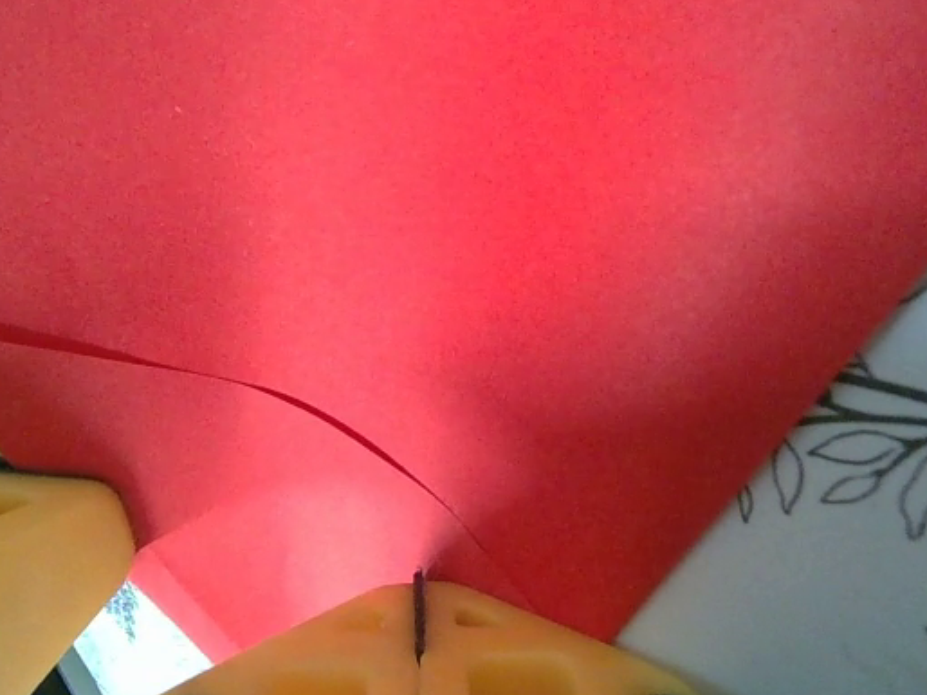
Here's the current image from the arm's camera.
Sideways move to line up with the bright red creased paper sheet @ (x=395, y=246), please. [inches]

0.1 inches to the left.

